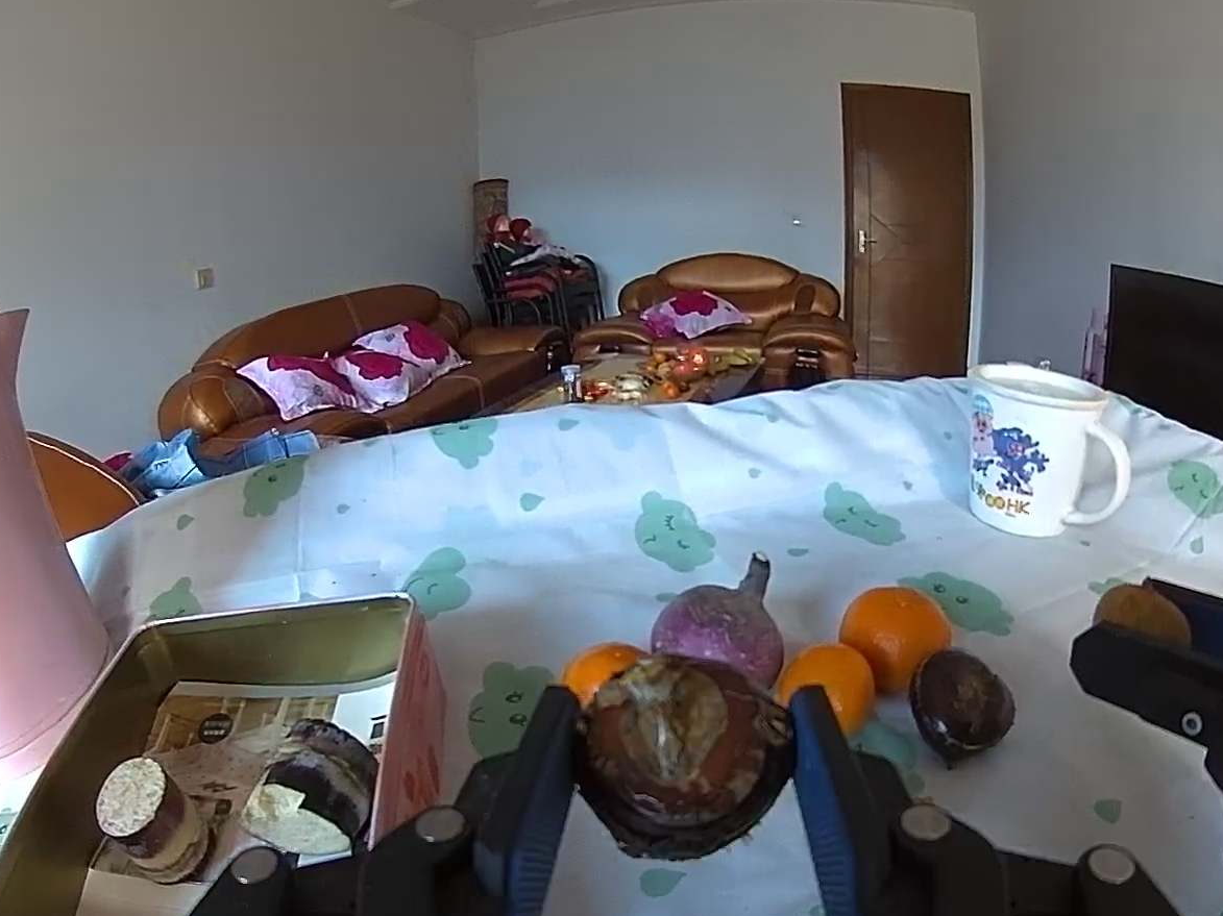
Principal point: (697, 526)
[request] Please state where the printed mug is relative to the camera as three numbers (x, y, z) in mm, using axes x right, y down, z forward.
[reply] 209, -73, 335
